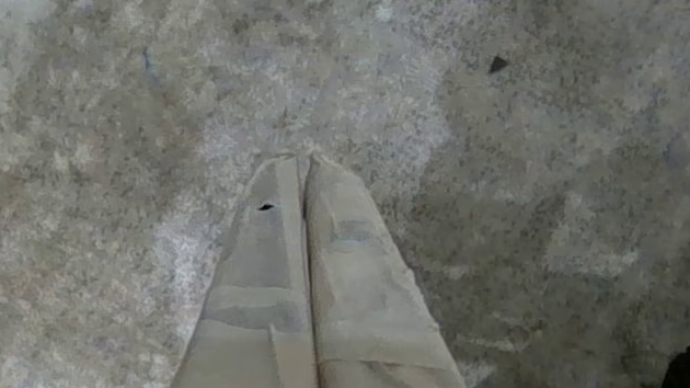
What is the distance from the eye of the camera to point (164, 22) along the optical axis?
1.595ft

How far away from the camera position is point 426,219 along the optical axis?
526 mm

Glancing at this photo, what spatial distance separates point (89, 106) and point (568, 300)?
0.377m

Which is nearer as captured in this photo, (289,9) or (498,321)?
(289,9)

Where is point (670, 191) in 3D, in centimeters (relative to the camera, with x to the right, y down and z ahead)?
(22.8, -0.1, 54.5)

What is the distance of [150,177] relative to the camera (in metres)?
0.497

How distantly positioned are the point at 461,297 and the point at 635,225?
134mm

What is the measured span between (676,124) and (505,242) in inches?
5.64

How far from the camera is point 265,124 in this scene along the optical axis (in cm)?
50.4

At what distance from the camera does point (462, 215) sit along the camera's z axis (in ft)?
1.736

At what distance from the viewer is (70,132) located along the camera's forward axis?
0.486 metres

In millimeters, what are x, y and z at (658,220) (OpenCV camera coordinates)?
(221, 20, 547)

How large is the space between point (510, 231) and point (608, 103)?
11.1 cm

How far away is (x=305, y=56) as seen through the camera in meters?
0.501

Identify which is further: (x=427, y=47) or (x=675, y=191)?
(x=675, y=191)

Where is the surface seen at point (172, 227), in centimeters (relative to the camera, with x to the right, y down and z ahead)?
(-12.7, 2.4, 50.4)

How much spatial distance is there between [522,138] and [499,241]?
75 mm

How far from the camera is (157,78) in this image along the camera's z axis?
19.27 inches

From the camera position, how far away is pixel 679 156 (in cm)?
54.3

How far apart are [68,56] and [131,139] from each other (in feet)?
0.242

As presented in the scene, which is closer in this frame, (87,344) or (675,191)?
(87,344)
